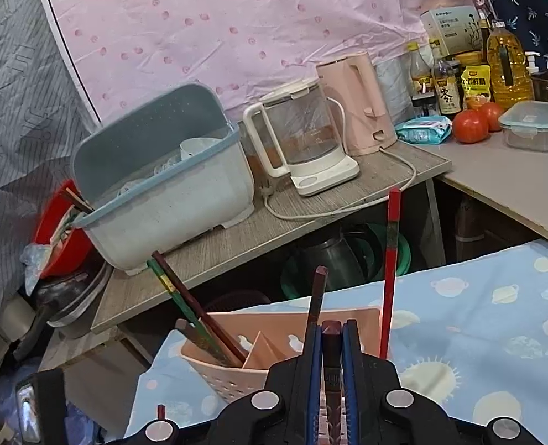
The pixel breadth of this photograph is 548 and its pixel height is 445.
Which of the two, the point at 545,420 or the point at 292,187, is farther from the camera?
the point at 292,187

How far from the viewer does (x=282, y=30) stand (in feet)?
2.678

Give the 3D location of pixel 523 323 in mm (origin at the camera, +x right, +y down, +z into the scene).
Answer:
(288, 115, 309)

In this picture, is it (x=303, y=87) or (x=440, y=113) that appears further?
(x=440, y=113)

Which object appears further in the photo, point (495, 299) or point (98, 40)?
point (98, 40)

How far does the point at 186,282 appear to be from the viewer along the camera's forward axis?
0.614 m

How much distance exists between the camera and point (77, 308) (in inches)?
28.79

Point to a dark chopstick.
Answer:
(332,408)

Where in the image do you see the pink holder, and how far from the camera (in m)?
(231, 375), 0.266 m

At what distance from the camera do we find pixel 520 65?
62.7 centimetres

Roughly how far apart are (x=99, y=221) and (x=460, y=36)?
3.746 ft

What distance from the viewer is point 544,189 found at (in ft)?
1.468

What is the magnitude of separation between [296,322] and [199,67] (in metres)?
0.752

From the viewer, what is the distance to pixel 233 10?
2.524 ft

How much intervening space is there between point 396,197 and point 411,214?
623 millimetres

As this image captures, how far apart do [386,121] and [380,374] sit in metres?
0.776

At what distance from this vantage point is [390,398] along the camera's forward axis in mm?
69

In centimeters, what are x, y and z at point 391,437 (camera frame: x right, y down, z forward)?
(2.4, 4.7, 6.1)

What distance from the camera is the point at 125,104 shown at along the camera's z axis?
0.818 metres
